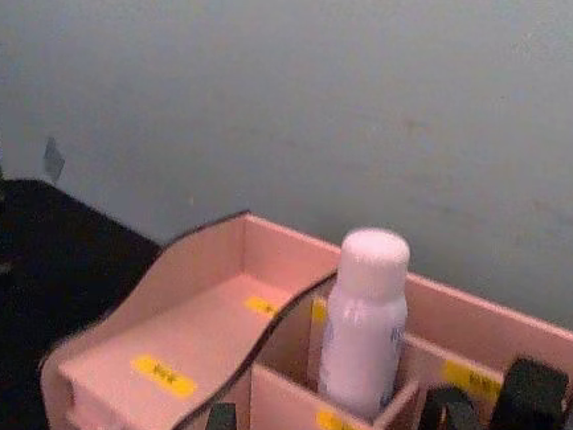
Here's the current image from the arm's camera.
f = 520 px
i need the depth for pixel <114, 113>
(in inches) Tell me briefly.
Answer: Along the camera's viewing axis, pixel <114, 113> is 27.3 inches out.
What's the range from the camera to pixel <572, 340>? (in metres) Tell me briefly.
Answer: In this image, the depth of pixel <572, 340> is roughly 0.287 metres.
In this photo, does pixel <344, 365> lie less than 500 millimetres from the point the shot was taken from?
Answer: yes
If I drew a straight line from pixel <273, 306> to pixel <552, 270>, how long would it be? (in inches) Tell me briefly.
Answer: The distance of pixel <273, 306> from pixel <552, 270> is about 8.2 inches.
